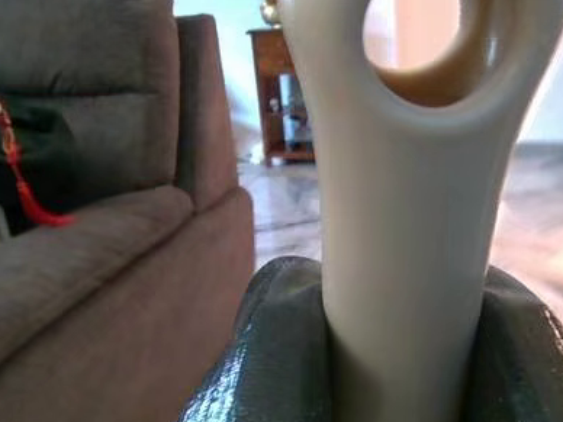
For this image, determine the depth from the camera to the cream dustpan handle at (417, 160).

roughly 0.060 m

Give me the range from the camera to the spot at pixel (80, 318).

roughly 0.879 m

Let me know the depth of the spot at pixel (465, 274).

roughly 0.067 m

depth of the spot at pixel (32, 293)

roughly 0.844 m

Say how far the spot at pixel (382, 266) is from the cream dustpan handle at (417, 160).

roughly 0.013 m

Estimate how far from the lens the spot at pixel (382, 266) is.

roughly 0.065 m

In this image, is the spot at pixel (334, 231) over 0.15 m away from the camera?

no

